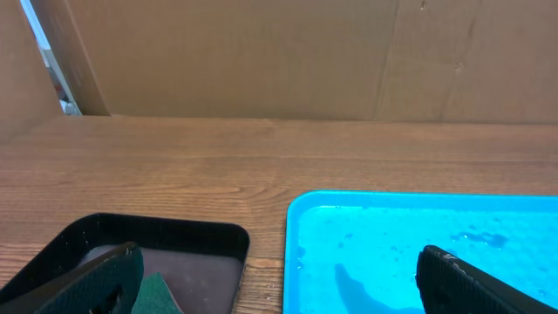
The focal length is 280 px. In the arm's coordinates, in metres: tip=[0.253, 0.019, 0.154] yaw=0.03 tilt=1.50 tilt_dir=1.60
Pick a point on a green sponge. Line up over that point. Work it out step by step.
Green sponge: at (155, 300)
Where the gripper would land: below the image
Error right in the image ≈ -0.097 m
Error up in the image ≈ 0.070 m
Image right, in the arm's axes = (cos(yaw), sin(yaw)) = (cos(0.03), sin(0.03)) = (1.000, 0.030)
Image up, in the arm's axes = (-sin(yaw), cos(yaw)) = (-0.030, 1.000)
Move = error right × image right + error up × image up = -0.097 × (1.000, 0.030) + 0.070 × (-0.030, 1.000) = (-0.099, 0.067) m
New position = tip + move = (0.253, 0.019) + (-0.099, 0.067) = (0.154, 0.086) m
Distance to move = √((-0.099)² + 0.067²) = 0.120 m
Lined up to begin with (within 0.02 m)? 0.120 ≥ 0.02, so no
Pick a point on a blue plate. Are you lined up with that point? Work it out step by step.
Blue plate: at (359, 232)
Where the gripper would land: below the image
Error right in the image ≈ 0.094 m
Error up in the image ≈ 0.175 m
Image right, in the arm's axes = (cos(yaw), sin(yaw)) = (cos(0.03), sin(0.03)) = (1.000, 0.030)
Image up, in the arm's axes = (-sin(yaw), cos(yaw)) = (-0.030, 1.000)
Move = error right × image right + error up × image up = 0.094 × (1.000, 0.030) + 0.175 × (-0.030, 1.000) = (0.089, 0.178) m
New position = tip + move = (0.253, 0.019) + (0.089, 0.178) = (0.342, 0.197) m
Distance to move = √(0.089² + 0.178²) = 0.199 m
Lined up (within 0.02 m)? 0.199 ≥ 0.02, so no
